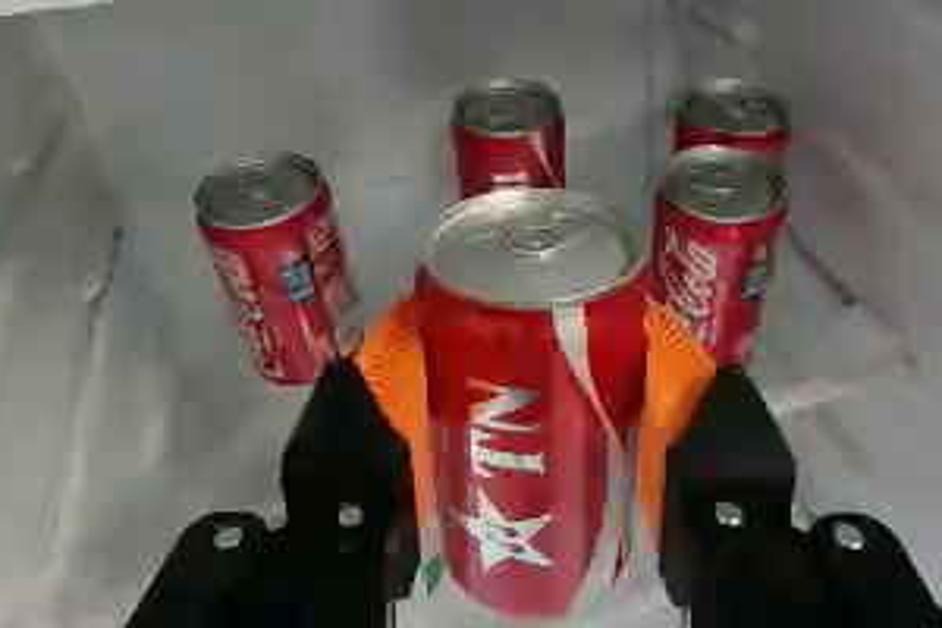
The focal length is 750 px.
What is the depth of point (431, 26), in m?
0.472
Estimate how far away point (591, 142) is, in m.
0.556
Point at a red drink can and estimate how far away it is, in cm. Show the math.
Pixel: (503, 120)
Edge pixels: (453, 141), (562, 129)
Apparent size = √((562 - 453)² + (141 - 129)²) = 110 px
Physical size ≈ 5.4 cm
Distance from the camera = focal length × physical size / apparent size = 750 × 5.4 / 110 = 36.8 cm
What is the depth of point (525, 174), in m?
0.360
